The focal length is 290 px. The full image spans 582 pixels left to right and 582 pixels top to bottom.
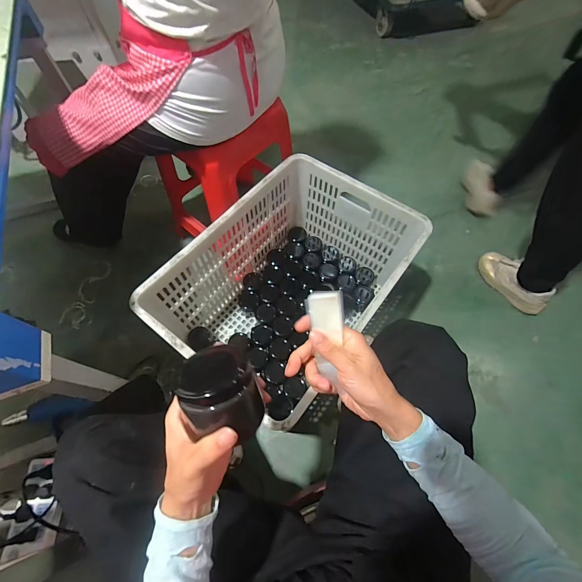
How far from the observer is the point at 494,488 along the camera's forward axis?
0.285 m

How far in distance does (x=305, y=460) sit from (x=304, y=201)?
2.467 ft

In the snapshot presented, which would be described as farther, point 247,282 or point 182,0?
point 247,282

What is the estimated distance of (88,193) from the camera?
96.9 centimetres

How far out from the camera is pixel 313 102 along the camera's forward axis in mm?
1452

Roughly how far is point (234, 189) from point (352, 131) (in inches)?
38.28

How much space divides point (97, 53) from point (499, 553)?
1.471m

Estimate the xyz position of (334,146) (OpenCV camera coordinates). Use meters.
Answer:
(0.199, -0.663, 1.312)

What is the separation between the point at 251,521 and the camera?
43.0 cm

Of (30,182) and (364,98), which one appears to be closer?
(30,182)

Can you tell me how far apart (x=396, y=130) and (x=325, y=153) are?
1.311ft

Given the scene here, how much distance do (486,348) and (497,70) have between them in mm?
1467

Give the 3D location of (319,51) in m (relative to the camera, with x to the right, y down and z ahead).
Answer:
(0.149, -1.248, 1.493)

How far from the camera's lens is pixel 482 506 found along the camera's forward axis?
277 millimetres

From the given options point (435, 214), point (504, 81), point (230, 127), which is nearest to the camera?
point (230, 127)

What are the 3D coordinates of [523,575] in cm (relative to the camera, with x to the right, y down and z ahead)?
(21.1, 25.8, 26.0)

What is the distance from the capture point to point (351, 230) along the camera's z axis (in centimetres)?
88.5

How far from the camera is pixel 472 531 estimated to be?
0.285 m

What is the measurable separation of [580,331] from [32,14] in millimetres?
1837

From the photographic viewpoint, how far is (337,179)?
76.8cm

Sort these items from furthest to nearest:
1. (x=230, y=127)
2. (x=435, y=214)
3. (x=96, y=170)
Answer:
(x=435, y=214) → (x=96, y=170) → (x=230, y=127)

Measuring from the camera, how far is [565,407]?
2.704 feet

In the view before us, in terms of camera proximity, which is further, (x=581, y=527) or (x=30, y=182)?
(x=30, y=182)
